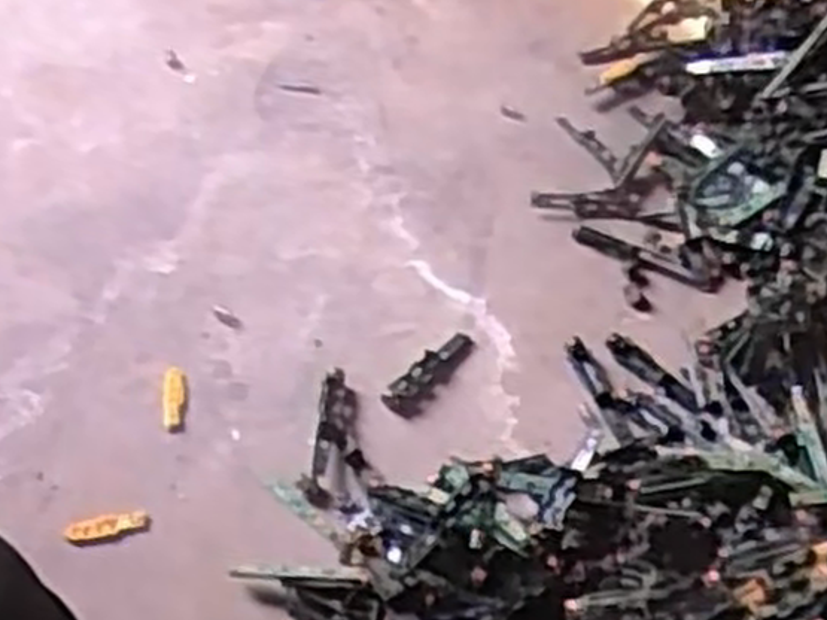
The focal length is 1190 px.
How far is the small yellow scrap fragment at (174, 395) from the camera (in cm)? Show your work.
Edges: (174, 366), (174, 432)
Physical size: about 5.6 cm
Size in pixels = 432 - 366 = 66 px
Depth = focal length * physical size / size in pixels = 1190 * 5.6 / 66 = 101.0 cm
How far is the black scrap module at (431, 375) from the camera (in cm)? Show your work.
Edges: (463, 332), (392, 412)
Physical size: about 9.3 cm
Size in pixels = sqrt((463 - 392)^2 + (412 - 332)^2) = 107 px
Depth = focal length * physical size / size in pixels = 1190 * 9.3 / 107 = 103.4 cm
